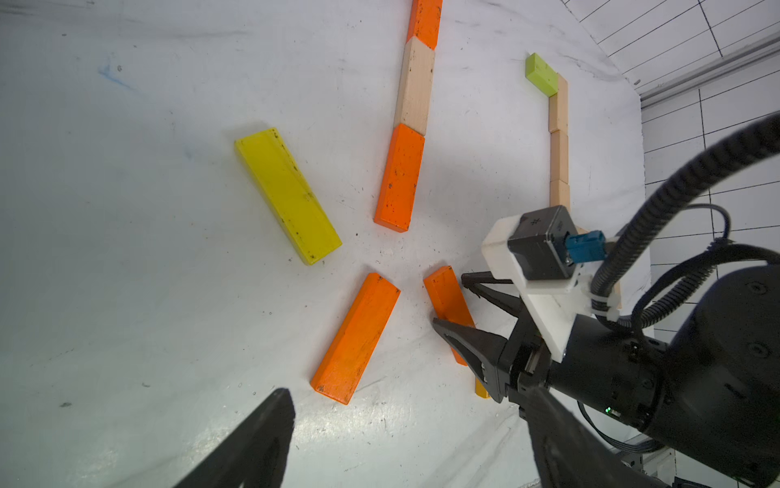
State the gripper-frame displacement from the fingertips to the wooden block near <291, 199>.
76 mm to the left; 30 mm up; 118 mm forward
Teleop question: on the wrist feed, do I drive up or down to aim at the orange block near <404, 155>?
Up
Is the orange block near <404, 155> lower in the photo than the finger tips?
No
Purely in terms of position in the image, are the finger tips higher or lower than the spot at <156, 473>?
Higher
